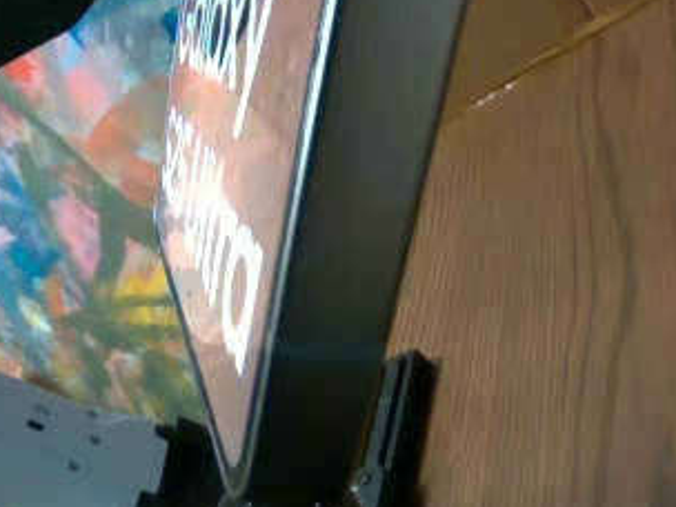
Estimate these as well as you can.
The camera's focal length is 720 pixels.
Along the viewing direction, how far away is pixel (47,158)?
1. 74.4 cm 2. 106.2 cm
2
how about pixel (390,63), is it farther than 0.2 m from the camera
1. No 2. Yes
1
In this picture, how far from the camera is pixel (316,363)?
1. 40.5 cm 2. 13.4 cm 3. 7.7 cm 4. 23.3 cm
3
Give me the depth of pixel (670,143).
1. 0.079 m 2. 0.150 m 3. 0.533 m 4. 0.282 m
3
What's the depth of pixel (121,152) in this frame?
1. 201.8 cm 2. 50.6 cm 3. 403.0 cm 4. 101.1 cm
4
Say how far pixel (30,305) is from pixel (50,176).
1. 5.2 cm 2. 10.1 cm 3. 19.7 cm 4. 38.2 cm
4
